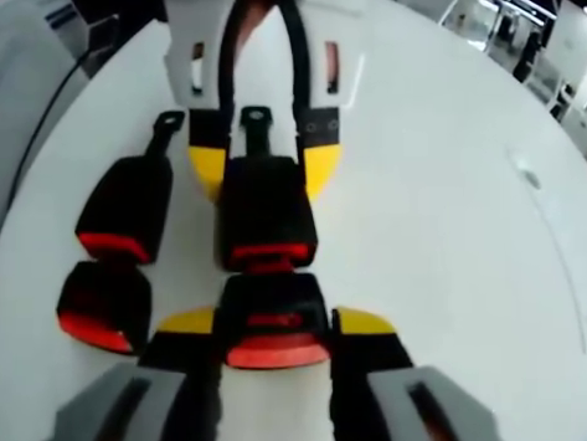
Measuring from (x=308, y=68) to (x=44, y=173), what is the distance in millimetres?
255

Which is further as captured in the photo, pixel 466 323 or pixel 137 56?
pixel 137 56

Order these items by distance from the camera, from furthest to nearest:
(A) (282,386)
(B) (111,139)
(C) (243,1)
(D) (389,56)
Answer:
(D) (389,56) > (B) (111,139) > (A) (282,386) > (C) (243,1)

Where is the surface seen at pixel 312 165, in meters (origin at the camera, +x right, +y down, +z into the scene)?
(0.011, -0.031, 0.147)

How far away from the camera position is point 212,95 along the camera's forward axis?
11.3cm

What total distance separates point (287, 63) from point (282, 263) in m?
0.29

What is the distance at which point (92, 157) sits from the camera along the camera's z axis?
0.597ft

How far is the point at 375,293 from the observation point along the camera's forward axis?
155 millimetres

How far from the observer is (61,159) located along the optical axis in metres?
0.17

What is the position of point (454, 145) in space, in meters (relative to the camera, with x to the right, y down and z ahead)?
(0.191, -0.081, 0.257)

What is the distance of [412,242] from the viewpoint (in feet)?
0.58

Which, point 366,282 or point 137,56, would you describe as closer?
point 366,282

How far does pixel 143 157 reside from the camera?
156 millimetres

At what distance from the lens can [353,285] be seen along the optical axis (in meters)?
0.16

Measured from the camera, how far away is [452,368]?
0.426ft

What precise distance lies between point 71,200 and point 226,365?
0.570ft

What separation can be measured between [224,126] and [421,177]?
178 mm

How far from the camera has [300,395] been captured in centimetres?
11.8

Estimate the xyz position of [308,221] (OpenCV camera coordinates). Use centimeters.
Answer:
(0.8, 0.1, 14.0)

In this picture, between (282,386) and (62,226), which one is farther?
(62,226)

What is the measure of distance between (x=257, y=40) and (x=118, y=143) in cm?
29.7

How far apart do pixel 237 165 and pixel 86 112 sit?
0.755 ft

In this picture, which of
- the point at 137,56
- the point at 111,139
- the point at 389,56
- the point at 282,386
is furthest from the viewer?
the point at 389,56
